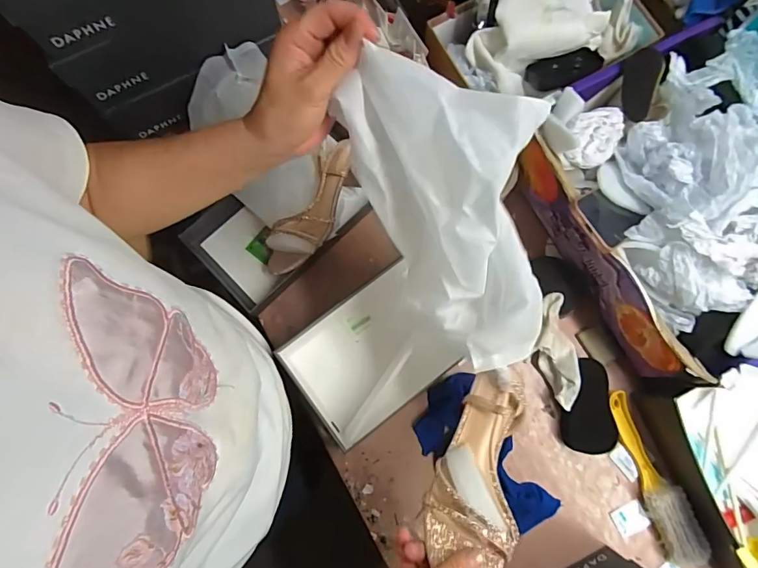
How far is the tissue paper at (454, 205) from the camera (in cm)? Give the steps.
Endpoints: (366, 41), (517, 362)
Physical size: about 31.5 cm
Apparent size = sqrt((517 - 366)^2 + (362 - 41)^2) = 355 px
Focal length: about 440 px
Distance from the camera = focal length * physical size / apparent size = 440 * 31.5 / 355 = 39.0 cm
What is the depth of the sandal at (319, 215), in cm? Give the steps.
Endpoints: (348, 141), (269, 272)
Physical size: about 23.1 cm
Apparent size = sqrt((348 - 269)^2 + (272 - 141)^2) = 153 px
Distance from the camera = focal length * physical size / apparent size = 440 * 23.1 / 153 = 66.4 cm
